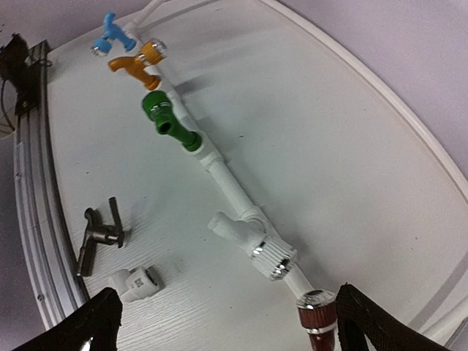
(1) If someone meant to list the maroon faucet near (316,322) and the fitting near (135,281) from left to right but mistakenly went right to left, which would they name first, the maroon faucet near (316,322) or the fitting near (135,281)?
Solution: the maroon faucet
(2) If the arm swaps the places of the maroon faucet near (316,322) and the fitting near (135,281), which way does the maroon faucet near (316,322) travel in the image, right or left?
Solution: left
